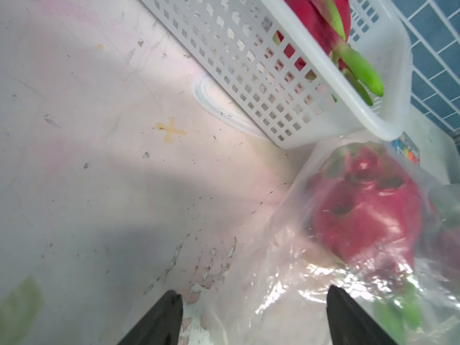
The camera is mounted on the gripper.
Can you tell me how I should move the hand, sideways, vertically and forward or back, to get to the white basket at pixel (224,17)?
Left: 0.9 in, up: 4.7 in and forward: 5.2 in
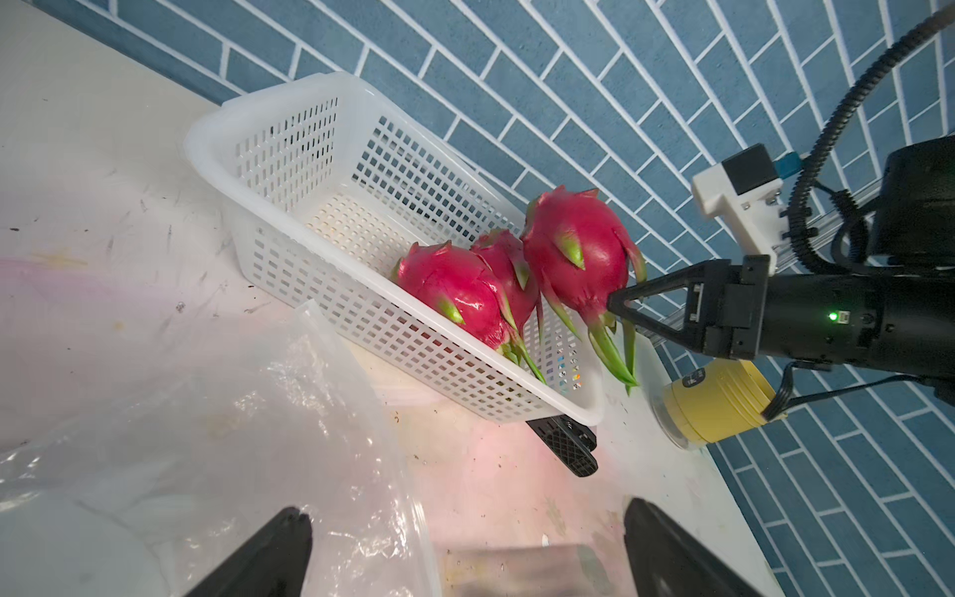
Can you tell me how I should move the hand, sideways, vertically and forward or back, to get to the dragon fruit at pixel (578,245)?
Right: 3.5 in, up: 0.7 in and forward: 7.7 in
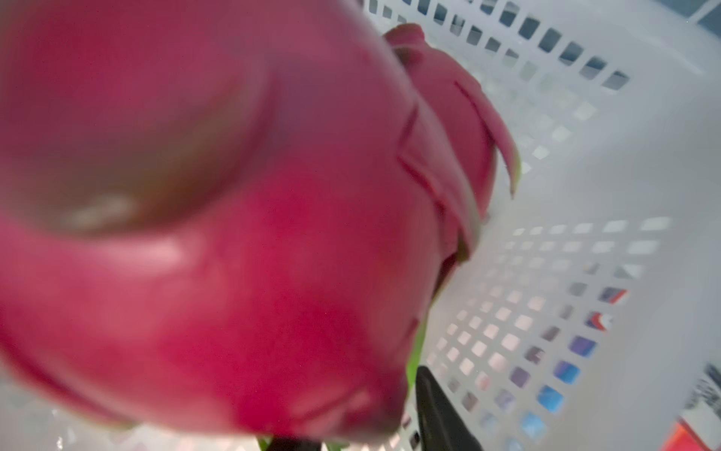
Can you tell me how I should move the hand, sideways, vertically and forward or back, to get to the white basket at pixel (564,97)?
Right: 3.8 in, up: 3.5 in and forward: 3.0 in
